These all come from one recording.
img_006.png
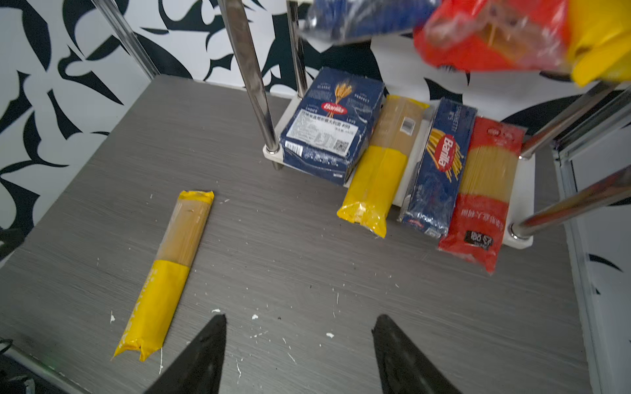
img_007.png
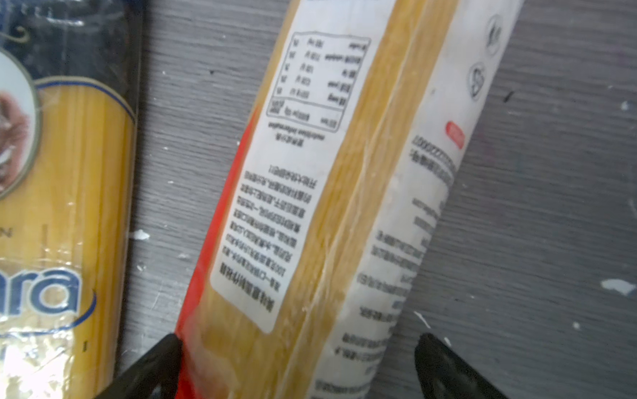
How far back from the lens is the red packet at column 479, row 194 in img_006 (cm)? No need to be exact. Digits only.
35
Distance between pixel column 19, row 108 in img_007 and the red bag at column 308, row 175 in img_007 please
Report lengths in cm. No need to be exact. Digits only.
11
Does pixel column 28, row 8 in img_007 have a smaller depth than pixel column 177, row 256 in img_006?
yes
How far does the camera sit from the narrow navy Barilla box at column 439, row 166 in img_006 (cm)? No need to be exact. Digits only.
37
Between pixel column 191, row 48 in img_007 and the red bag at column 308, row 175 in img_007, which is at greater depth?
pixel column 191, row 48 in img_007
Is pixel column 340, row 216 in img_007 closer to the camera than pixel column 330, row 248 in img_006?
yes
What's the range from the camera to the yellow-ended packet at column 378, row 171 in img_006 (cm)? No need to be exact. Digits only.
40
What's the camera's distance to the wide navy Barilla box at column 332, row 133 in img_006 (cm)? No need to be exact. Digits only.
40
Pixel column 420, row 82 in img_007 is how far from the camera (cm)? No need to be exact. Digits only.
8
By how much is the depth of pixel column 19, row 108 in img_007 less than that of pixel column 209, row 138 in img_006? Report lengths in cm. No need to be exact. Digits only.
51
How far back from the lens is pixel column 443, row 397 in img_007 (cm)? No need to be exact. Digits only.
8
